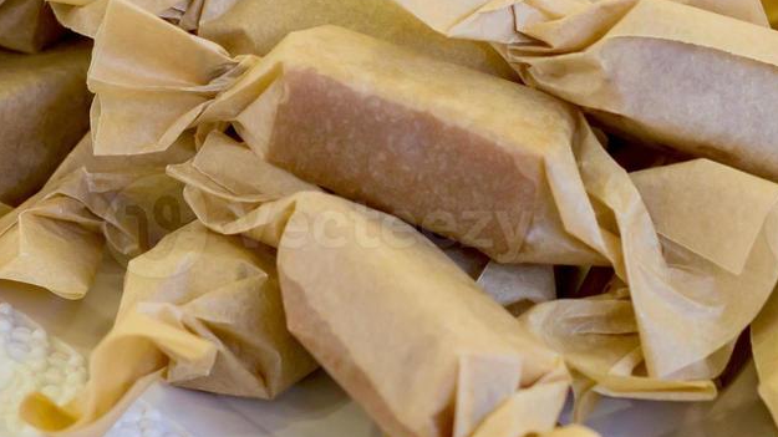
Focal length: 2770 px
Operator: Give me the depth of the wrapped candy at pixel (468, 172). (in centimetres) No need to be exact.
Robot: About 33 centimetres from the camera.
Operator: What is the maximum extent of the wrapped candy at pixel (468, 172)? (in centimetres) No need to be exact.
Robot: It comes to about 9 centimetres.
